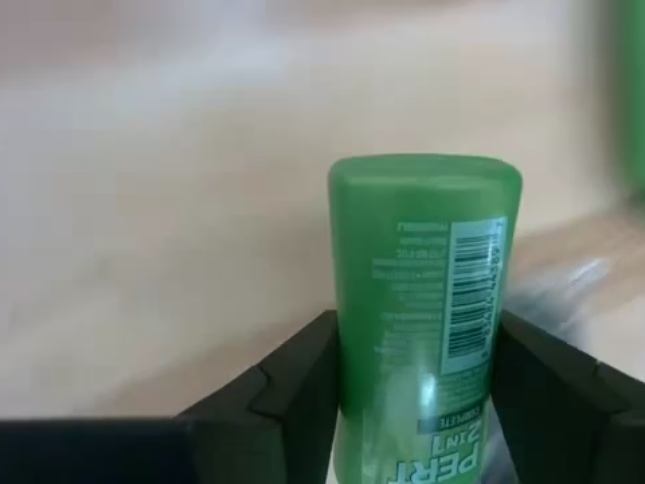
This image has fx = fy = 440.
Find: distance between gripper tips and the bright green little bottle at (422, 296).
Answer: 3.2 cm
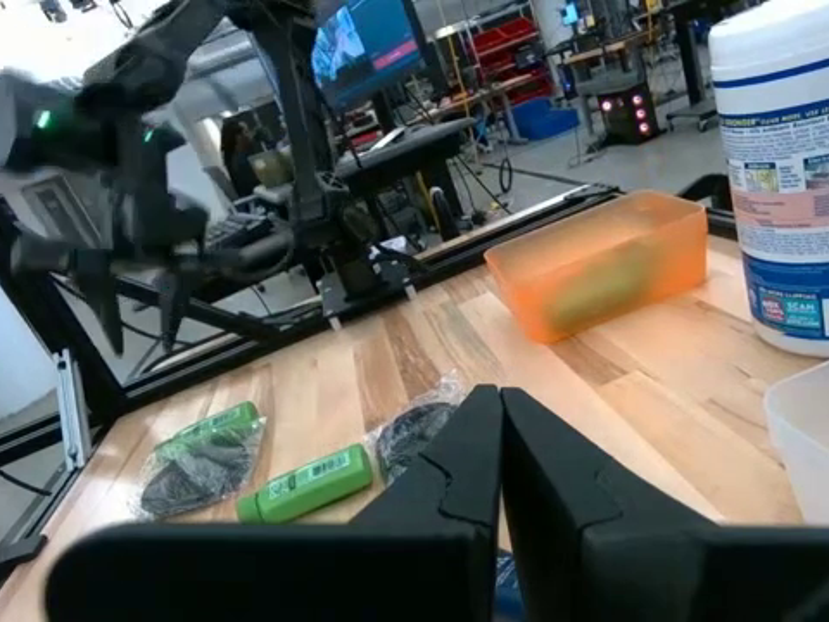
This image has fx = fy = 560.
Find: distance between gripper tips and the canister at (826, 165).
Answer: 29.3 cm
